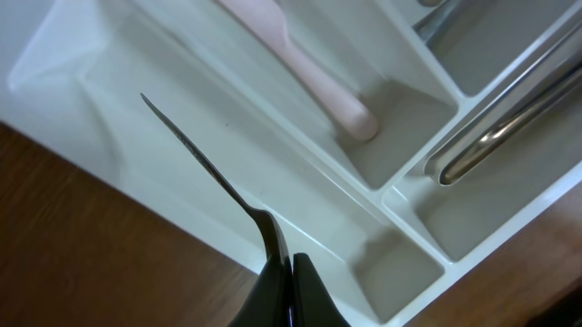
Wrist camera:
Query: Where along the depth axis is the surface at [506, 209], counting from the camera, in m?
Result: It's about 0.224 metres away.
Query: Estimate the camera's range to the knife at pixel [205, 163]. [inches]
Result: 8.6 inches from the camera.
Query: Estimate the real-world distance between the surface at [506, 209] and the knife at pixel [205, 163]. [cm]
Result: I'd say 23.2 centimetres.
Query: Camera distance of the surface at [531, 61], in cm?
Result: Close to 22.5 centimetres.
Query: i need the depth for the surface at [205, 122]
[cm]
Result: It's roughly 20.9 centimetres from the lens.
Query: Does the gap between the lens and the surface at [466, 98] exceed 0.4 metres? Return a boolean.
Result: false
